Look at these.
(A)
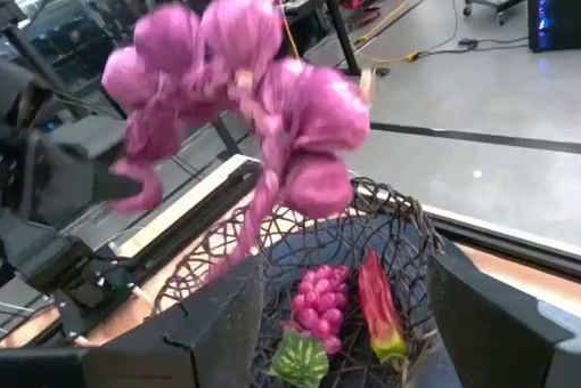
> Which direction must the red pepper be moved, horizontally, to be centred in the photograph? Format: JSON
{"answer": "left"}
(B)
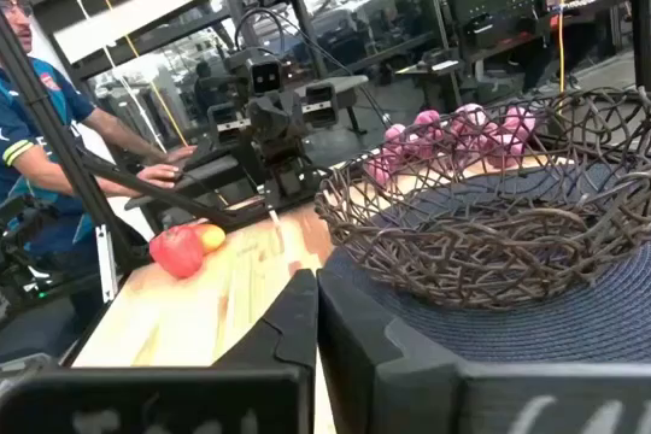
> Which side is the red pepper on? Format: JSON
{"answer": "left"}
